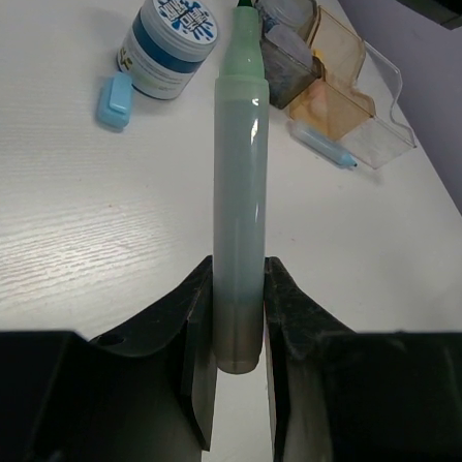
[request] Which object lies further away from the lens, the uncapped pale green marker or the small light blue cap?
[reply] the small light blue cap
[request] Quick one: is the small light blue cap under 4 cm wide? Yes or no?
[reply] yes
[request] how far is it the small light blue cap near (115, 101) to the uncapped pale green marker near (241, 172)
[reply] 24.1 cm
